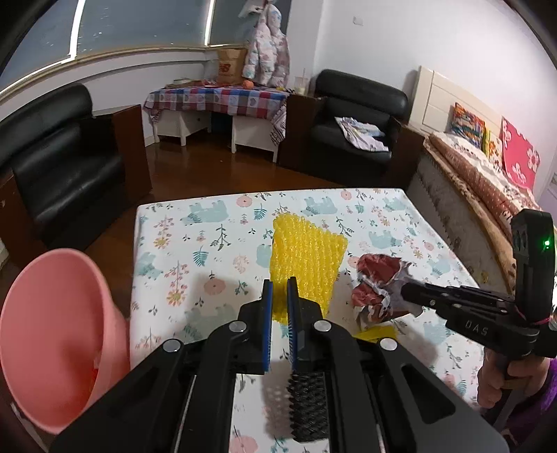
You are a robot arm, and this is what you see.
1. What distance is the spot at (176, 112) from the camera at?
A) 149 cm
B) 37 cm
C) 74 cm
A) 149 cm
2. When you look at this picture and think about how far things are from the camera, which would you say is nearer, the spot at (287, 217) or the spot at (443, 117)?
A) the spot at (287, 217)
B) the spot at (443, 117)
A) the spot at (287, 217)
3. The spot at (113, 231) and the spot at (287, 120): which is further from the camera?
A) the spot at (287, 120)
B) the spot at (113, 231)
A) the spot at (287, 120)
